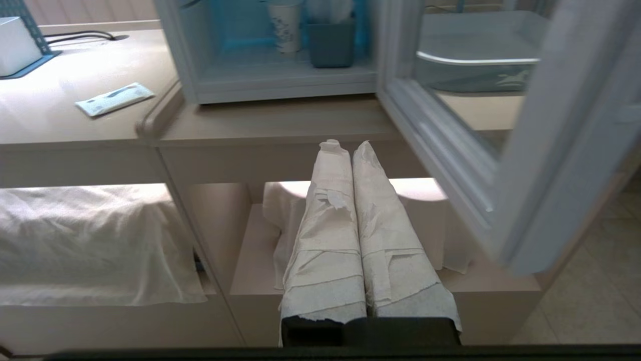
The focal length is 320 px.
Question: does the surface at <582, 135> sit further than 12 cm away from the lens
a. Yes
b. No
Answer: a

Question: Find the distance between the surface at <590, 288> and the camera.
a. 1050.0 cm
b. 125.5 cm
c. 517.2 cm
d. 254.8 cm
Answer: b

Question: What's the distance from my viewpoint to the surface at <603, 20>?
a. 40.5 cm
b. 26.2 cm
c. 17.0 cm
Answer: c

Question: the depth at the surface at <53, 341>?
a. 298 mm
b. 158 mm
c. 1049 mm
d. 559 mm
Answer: c

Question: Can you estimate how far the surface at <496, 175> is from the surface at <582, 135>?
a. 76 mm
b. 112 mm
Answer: b

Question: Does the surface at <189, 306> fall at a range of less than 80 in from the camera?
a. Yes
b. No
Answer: a

